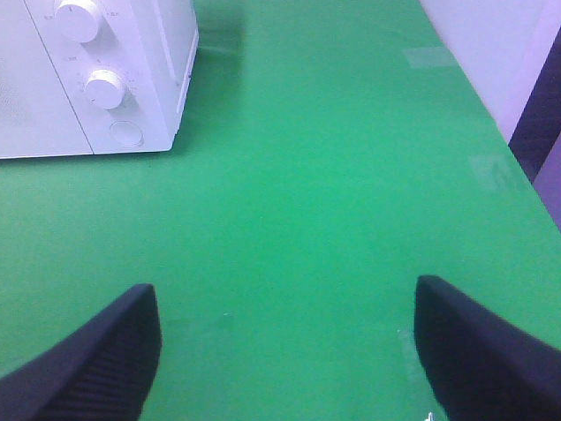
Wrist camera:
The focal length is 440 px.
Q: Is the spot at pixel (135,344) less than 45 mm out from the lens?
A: no
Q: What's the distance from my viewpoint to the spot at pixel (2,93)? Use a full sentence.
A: In this image, the depth of the spot at pixel (2,93) is roughly 460 mm.
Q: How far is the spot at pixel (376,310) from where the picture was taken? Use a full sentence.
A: The camera's distance to the spot at pixel (376,310) comes out to 403 mm.
